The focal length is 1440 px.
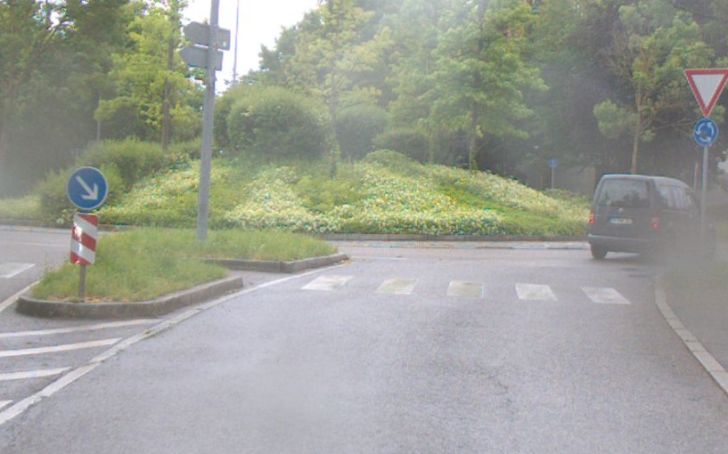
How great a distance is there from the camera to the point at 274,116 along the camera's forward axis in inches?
1609

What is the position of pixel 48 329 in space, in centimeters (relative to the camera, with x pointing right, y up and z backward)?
(-325, -101, -1489)

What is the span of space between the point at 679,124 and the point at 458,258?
1135cm

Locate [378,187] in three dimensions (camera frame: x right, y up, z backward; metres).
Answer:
(0.39, 1.01, -38.62)

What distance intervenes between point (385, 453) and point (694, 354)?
6.29m

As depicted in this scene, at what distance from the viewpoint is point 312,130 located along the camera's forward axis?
41.2m

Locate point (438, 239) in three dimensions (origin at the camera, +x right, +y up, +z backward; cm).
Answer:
(185, -27, -3542)

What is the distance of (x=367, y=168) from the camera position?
134 feet

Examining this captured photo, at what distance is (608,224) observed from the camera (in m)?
30.7

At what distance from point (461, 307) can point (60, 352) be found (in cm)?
669

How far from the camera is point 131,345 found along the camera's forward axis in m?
13.1

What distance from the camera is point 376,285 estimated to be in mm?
21446

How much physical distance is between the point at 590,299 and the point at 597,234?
10954mm

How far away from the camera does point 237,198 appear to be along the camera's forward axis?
3788cm

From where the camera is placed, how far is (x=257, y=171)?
40820 millimetres

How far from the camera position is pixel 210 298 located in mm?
15198
